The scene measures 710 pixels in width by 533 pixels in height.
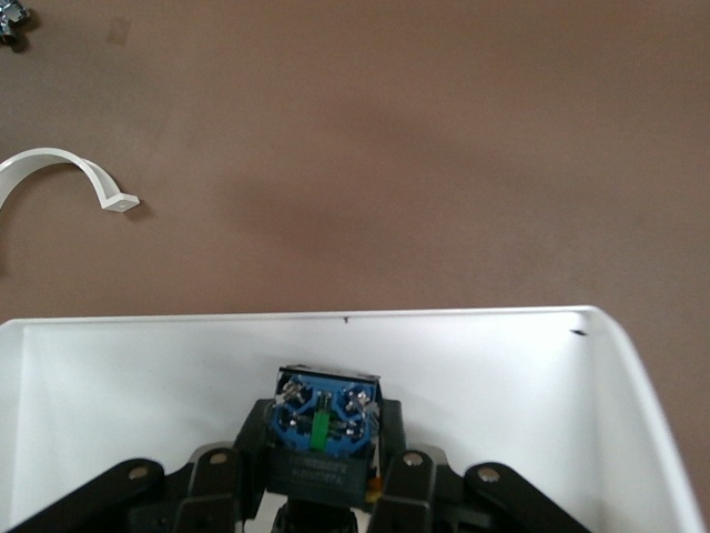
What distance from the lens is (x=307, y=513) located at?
135mm

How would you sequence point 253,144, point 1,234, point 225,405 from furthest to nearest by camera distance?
point 1,234 > point 253,144 > point 225,405

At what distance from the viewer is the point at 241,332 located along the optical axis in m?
0.183

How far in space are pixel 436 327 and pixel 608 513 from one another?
0.109 m

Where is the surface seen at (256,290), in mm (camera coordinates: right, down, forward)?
(-96, 21, 407)

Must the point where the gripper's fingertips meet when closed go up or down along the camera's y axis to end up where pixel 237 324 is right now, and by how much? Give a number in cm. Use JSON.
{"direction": "up", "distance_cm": 3.6}

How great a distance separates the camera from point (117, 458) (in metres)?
0.202

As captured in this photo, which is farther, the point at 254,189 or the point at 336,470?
the point at 254,189

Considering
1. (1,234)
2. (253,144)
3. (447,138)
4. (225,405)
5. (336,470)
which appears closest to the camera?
(336,470)

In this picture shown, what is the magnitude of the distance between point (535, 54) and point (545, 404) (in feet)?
1.134

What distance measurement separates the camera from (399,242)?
393mm

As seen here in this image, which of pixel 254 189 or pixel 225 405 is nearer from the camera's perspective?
pixel 225 405

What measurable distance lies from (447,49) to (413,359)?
13.43 inches

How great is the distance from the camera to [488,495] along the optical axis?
0.101 m

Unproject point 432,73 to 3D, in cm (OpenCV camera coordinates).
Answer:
(7.0, -18.4, 40.5)

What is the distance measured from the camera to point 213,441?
0.632 feet

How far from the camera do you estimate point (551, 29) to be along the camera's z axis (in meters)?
0.393

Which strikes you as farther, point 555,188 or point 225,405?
point 555,188

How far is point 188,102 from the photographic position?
43.8cm

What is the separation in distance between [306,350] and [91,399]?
4.19 inches

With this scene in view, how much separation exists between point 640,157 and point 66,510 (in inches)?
17.43

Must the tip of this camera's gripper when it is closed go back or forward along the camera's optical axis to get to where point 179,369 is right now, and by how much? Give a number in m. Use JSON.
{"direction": "forward", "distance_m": 0.025}

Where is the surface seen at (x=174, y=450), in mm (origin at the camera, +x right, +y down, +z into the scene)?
(-84, 84, 196)

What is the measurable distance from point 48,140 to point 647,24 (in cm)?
60.2

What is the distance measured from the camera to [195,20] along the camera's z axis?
1.466 ft

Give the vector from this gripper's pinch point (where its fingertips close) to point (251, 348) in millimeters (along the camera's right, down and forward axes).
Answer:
(-35, -26, 19)

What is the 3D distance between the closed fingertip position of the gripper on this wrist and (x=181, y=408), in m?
0.074
